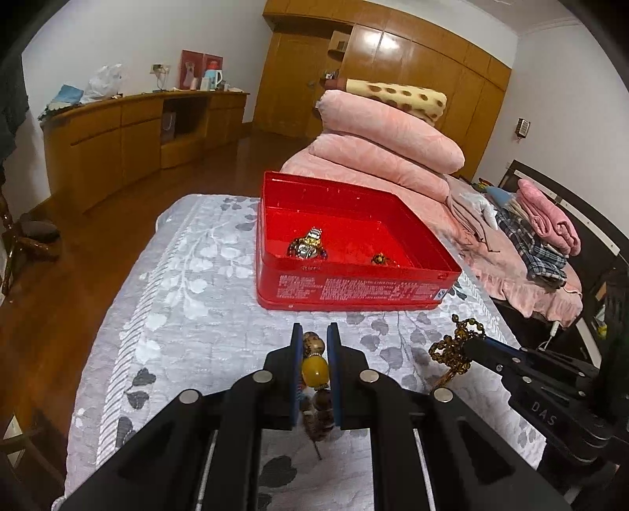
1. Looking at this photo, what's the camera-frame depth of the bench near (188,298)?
223 mm
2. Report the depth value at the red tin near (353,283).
237 mm
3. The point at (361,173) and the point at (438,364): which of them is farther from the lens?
the point at (361,173)
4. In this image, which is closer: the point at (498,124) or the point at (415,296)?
the point at (415,296)
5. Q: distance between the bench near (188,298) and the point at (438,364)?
281 mm
